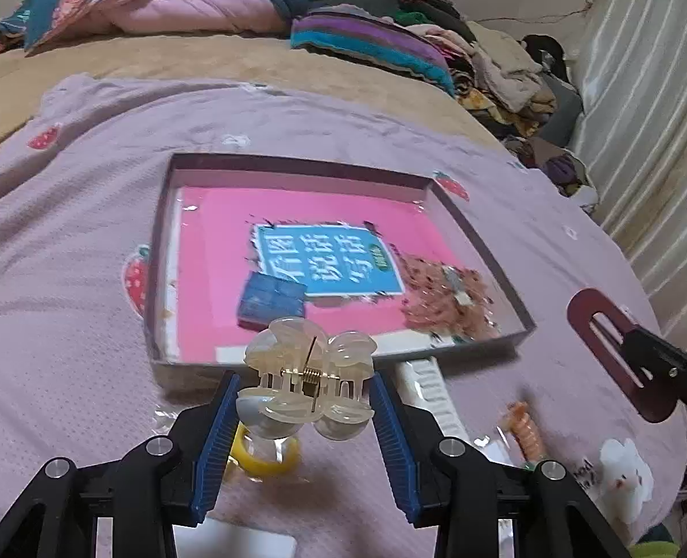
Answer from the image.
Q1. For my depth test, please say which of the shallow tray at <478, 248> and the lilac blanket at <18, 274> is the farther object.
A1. the shallow tray

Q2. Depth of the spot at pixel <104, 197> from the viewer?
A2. 260 mm

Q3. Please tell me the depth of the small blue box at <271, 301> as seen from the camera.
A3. 227 mm

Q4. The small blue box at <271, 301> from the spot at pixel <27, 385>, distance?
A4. 174 mm

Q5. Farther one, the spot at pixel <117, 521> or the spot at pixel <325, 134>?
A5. the spot at pixel <325, 134>

